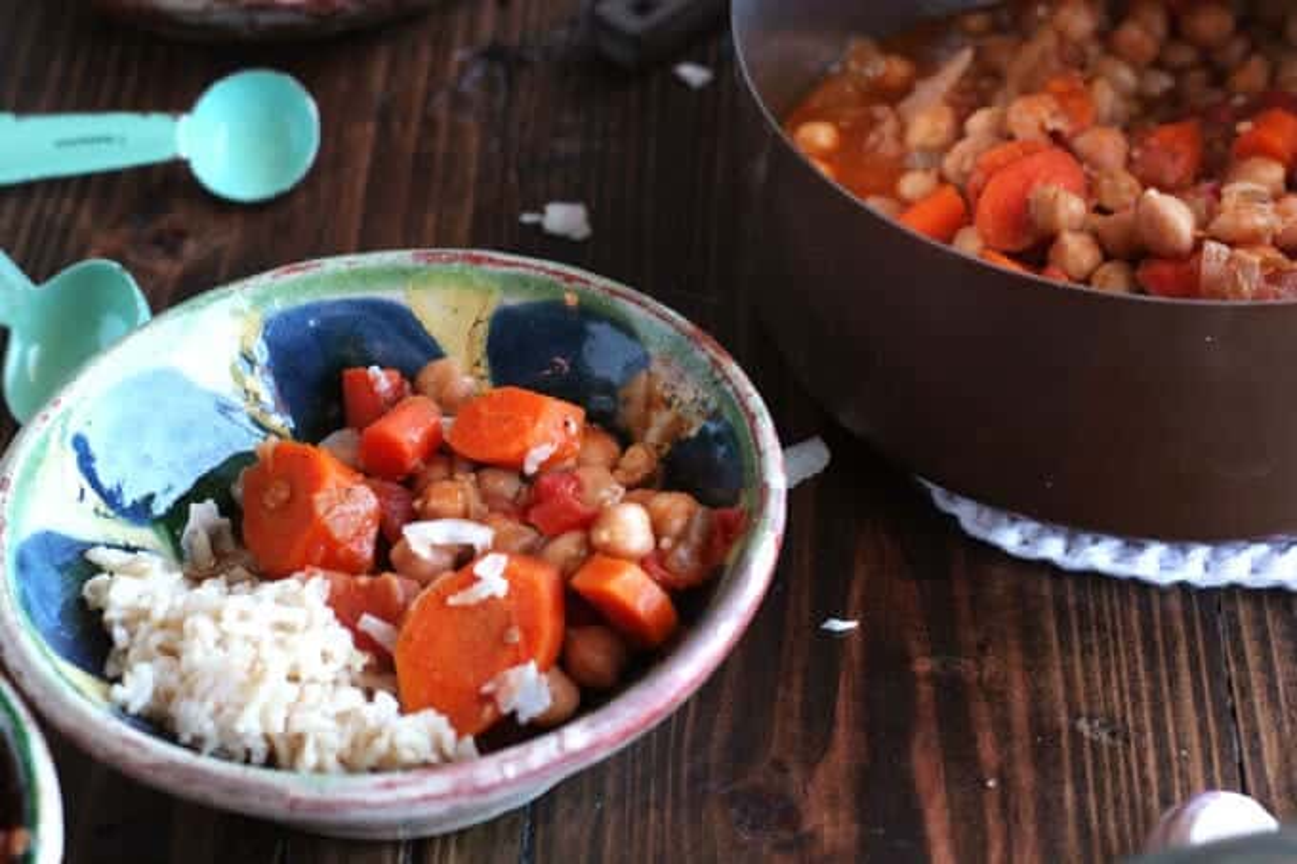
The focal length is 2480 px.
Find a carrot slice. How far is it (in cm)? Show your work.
Location: (477, 641)
Edge pixels: (401, 702), (557, 575)
Size in pixels = sqrt((557 - 401)**2 + (702 - 575)**2) = 201 px
Physical size ~ 3.6 cm
Distance from the camera = focal length * physical size / size in pixels = 2480 * 3.6 / 201 = 44.4 cm
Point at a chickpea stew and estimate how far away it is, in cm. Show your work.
Location: (485, 538)
Edge pixels: (245, 489), (706, 580)
Size in pixels = sqrt((706 - 245)**2 + (580 - 489)**2) = 470 px
Physical size ~ 8.7 cm
Distance from the camera = focal length * physical size / size in pixels = 2480 * 8.7 / 470 = 45.9 cm
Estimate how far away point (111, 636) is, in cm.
44.5
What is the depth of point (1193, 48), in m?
0.57
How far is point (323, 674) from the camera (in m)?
0.43
